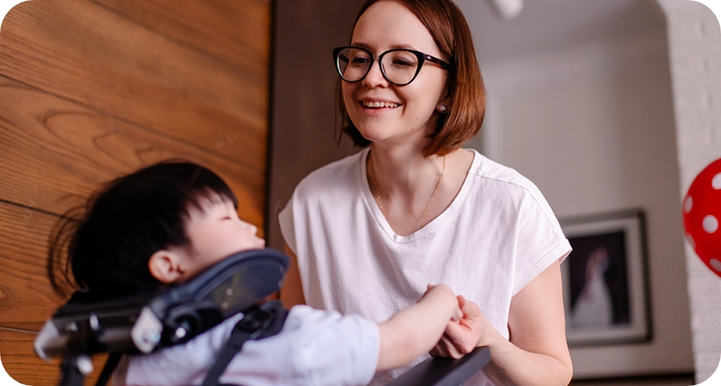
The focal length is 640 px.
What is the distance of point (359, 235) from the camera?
1.09m

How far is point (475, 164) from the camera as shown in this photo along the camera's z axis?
1062 mm

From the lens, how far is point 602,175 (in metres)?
3.24

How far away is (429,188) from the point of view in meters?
1.09

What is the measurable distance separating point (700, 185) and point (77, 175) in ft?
4.13

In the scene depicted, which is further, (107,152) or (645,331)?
(645,331)

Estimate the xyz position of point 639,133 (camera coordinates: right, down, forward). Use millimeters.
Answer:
(1396, -296, 3209)

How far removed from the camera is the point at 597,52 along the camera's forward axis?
3.04 metres

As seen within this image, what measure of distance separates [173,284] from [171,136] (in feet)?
3.28

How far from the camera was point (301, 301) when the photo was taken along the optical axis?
1175 millimetres

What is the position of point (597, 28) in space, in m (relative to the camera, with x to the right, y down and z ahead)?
(1.05, -0.73, 2.85)

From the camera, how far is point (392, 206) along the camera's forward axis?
3.67 feet

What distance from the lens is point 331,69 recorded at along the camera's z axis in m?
1.77

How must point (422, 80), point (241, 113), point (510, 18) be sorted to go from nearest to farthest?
point (422, 80) < point (241, 113) < point (510, 18)

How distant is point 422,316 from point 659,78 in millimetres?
2941

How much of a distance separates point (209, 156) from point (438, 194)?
0.77 meters

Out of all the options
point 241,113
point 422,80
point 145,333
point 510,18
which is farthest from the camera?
point 510,18

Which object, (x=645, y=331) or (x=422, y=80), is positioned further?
(x=645, y=331)

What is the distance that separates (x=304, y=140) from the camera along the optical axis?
1.80 meters

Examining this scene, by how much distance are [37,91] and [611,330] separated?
2.80m

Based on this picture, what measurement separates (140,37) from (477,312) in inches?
42.5

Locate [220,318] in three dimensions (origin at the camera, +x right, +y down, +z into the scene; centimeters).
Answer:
(-12, 11, 55)
